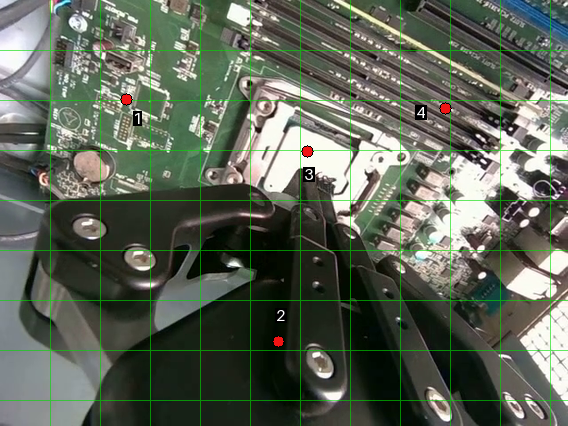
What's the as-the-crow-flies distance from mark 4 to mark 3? About 0.077 m apart.
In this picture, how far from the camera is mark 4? The depth is 0.186 m.
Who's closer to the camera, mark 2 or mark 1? That would be mark 2.
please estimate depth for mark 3 Mark 3 sits about 0.192 m away.
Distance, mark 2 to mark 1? Close to 0.169 m.
